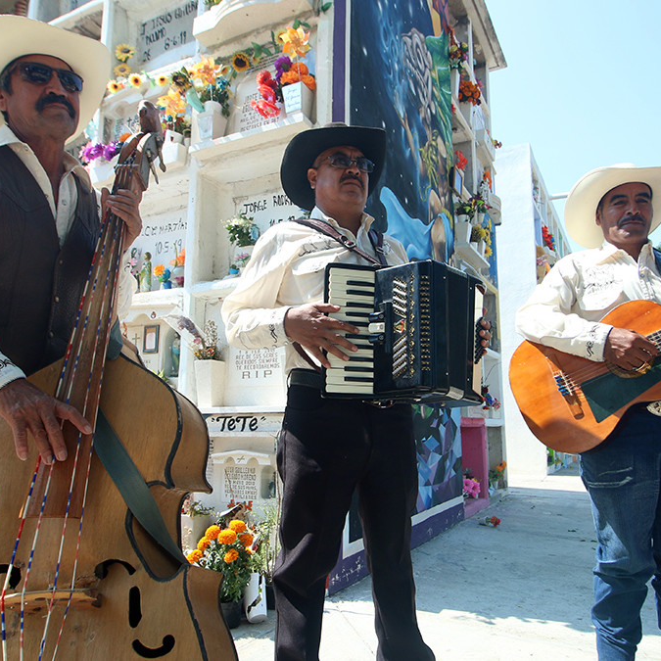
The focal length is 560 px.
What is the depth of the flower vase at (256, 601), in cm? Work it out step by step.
Opposite edges: (253, 572), (256, 623)
Physical size: about 32.8 cm
Size in the image = sqrt((256 - 253)^2 + (623 - 572)^2) = 51 px
Distance = focal length * physical size / size in the image = 560 * 32.8 / 51 = 360.2 cm
